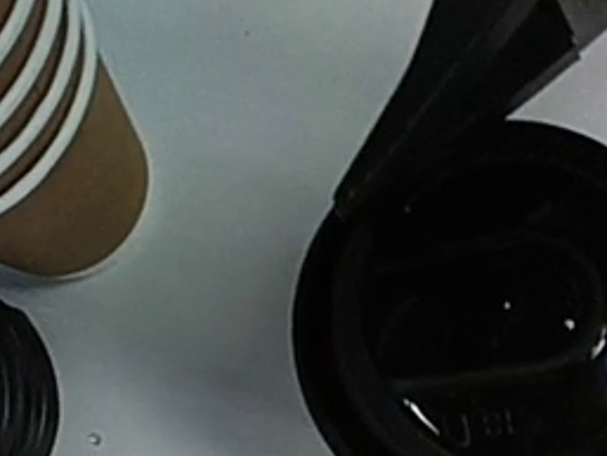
Q: I need the depth offset of the point at column 284, row 20 relative to the takeout coffee at column 508, row 327, please.
a. 13.7 cm b. 7.0 cm
A: a
Q: Find the depth of the point at column 577, row 48.
a. 6.7 cm b. 17.1 cm c. 10.7 cm d. 4.2 cm
A: b
Q: Would you say the point at column 133, row 180 or the point at column 343, row 334 is farther from the camera?
a. the point at column 133, row 180 b. the point at column 343, row 334
A: a
Q: Let me check the distance from the point at column 284, row 20 to the point at column 577, row 48.
a. 31.6 cm b. 66.0 cm c. 15.1 cm
A: c
Q: Looking at this photo, what's the depth of the point at column 473, row 409?
a. 80.6 cm b. 46.9 cm c. 15.9 cm d. 27.3 cm
A: c
Q: Is the point at column 492, row 237 more than 39 cm from where the picture was taken?
a. Yes b. No
A: b
Q: Compute the depth of the point at column 185, row 171 in camera coordinates.
a. 28.6 cm b. 15.7 cm
A: a
